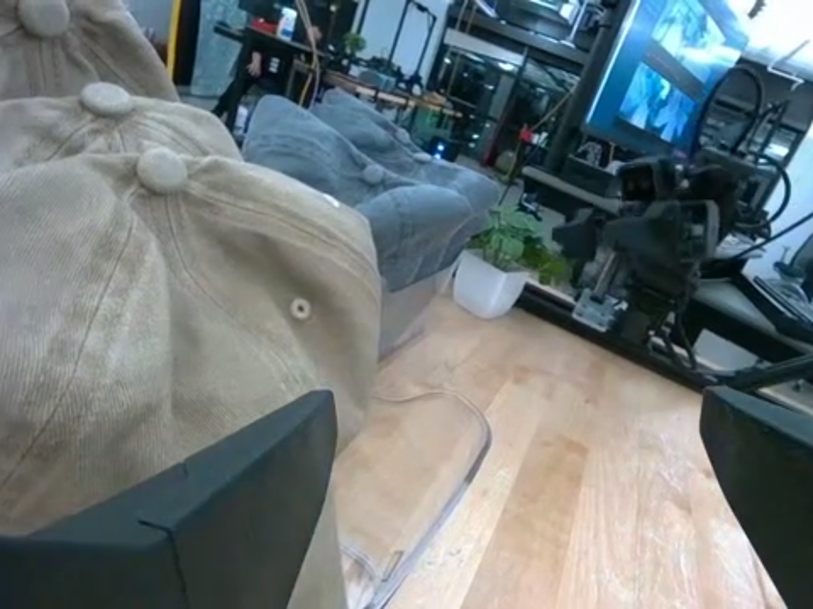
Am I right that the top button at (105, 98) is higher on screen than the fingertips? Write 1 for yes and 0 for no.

1

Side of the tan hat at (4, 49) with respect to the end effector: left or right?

left

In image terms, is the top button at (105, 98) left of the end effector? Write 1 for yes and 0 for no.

1

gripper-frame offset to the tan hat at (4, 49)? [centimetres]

left: 16.4 centimetres, up: 7.5 centimetres, forward: 10.4 centimetres

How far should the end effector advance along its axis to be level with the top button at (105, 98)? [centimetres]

11.5 centimetres

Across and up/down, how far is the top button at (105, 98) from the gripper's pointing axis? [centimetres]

left: 14.0 centimetres, up: 6.0 centimetres

